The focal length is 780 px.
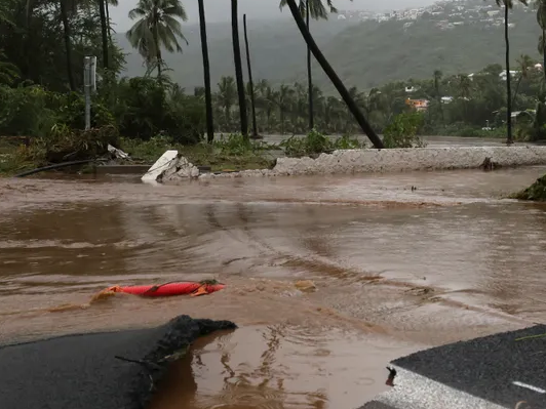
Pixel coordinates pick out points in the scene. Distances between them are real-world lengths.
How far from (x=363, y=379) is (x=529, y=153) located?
73.5 feet

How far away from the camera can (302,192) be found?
1485 centimetres

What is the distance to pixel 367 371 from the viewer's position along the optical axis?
3554mm

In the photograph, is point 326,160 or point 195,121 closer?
point 326,160

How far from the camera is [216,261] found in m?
6.99

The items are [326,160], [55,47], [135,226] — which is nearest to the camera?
[135,226]

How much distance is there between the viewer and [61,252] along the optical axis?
25.4ft

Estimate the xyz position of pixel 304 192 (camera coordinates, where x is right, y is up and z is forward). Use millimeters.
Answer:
(608, 238, 14849)

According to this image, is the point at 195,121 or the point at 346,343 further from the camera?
the point at 195,121

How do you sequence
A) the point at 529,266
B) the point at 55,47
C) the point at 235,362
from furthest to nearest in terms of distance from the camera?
the point at 55,47 → the point at 529,266 → the point at 235,362

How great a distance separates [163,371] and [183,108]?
98.8 ft

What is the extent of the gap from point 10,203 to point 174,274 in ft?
23.7

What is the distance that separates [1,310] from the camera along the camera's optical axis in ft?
17.0

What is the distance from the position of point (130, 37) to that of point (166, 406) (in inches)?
2409

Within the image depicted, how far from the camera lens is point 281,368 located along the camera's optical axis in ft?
12.1

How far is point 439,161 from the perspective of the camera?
71.8 ft

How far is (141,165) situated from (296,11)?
627 cm

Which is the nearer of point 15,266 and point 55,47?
point 15,266

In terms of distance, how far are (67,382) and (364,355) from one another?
4.63 feet

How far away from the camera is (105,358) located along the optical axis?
11.2 ft

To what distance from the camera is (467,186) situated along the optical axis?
1609cm

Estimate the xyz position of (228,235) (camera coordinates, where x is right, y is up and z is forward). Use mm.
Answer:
(-486, -338, 8775)

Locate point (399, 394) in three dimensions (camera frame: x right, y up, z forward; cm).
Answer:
(49, -72, 299)
